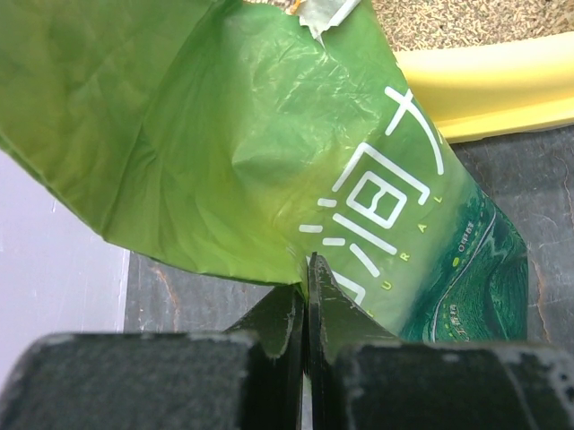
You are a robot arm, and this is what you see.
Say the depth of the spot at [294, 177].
About 14.0 cm
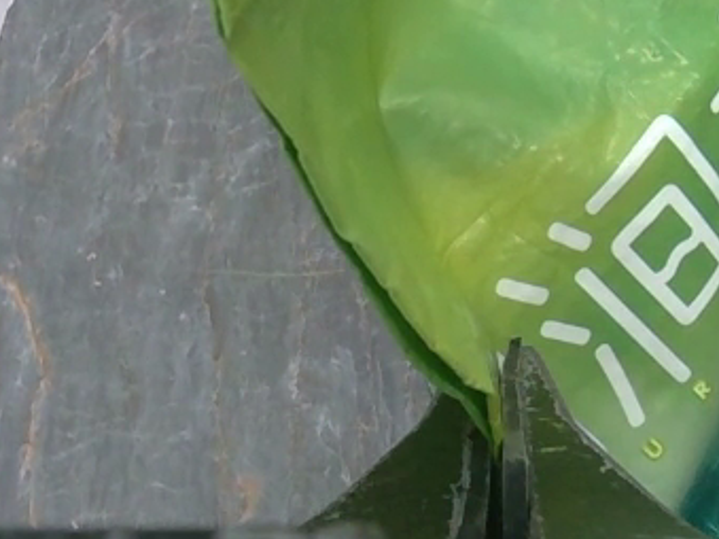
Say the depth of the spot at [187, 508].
About 46.5 cm
